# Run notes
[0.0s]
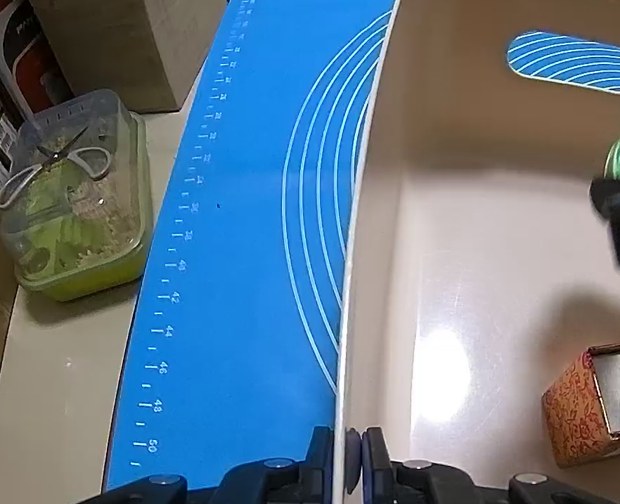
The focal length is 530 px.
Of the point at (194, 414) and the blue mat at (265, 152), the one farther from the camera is the blue mat at (265, 152).
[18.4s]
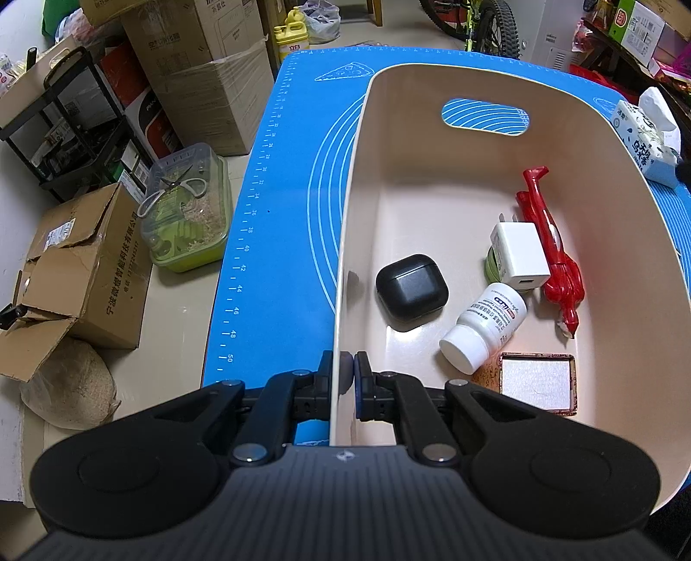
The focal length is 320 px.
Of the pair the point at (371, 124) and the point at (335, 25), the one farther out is the point at (335, 25).
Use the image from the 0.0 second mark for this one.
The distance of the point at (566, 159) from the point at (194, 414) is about 25.4 cm.
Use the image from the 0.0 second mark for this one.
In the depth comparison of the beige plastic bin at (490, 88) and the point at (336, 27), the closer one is the beige plastic bin at (490, 88).
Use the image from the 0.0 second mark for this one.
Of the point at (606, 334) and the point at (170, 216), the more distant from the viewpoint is the point at (170, 216).
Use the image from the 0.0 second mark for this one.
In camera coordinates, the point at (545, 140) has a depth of 28.5 cm.
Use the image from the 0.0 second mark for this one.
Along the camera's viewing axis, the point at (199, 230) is 29.1 cm out.
